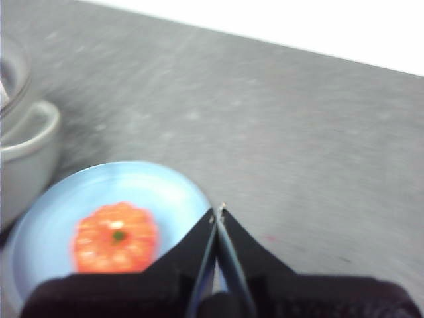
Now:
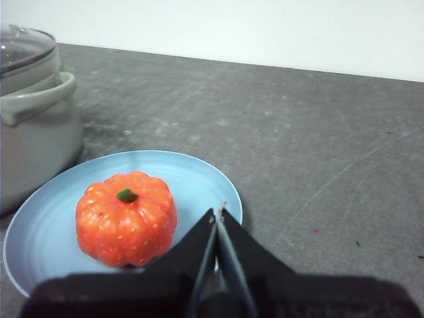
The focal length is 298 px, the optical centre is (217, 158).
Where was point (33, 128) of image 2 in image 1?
[18, 164]
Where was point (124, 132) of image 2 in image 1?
[96, 127]
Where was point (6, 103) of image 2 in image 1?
out of view
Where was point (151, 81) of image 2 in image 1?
[116, 52]
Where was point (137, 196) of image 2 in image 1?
[127, 234]
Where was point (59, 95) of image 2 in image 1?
[44, 138]
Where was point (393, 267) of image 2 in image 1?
[327, 271]
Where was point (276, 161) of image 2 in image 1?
[243, 165]
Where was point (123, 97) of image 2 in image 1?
[89, 75]
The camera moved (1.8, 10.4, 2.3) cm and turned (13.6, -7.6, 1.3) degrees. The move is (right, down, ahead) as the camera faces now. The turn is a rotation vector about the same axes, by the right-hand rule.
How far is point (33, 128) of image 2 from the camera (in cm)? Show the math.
Match in image 1: (18, 164)
Lens distortion: small
With the camera's turn undone = (18, 164) rotated by (-13.6, 7.6, -1.3) degrees = (66, 237)
Disparity in y = 237 − 128 = 109 px
Pixels from centre = 237 − 158 = 79 px
Depth = (focal length × move down − pixels from centre × move ahead) / disparity = (298 × 10.4 − 79 × 2.3) / 109 = (3099.2 − 181.7) / 109 = 2917.5 / 109 = 26.8 cm
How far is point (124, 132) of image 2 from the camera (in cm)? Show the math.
Match in image 1: (96, 127)
Lens distortion: small
With the camera's turn undone = (96, 127) rotated by (-13.6, 7.6, -1.3) degrees = (140, 200)
Disparity in y = 200 − 132 = 68 px
Pixels from centre = 200 − 158 = 42 px
Depth = (focal length × move down − pixels from centre × move ahead) / disparity = (298 × 10.4 − 42 × 2.3) / 68 = (3099.2 − 96.6) / 68 = 3002.6 / 68 = 44.2 cm
